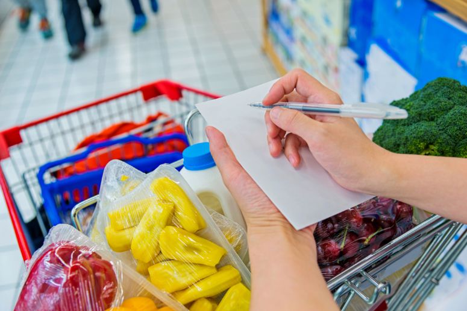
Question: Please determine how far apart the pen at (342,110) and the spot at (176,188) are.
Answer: roughly 176mm

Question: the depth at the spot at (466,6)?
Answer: roughly 840mm

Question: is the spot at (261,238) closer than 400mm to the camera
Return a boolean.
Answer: false

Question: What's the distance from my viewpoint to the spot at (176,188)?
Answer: roughly 616mm

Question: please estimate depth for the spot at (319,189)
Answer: roughly 613mm

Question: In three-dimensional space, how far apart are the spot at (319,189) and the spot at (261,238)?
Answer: roughly 78mm

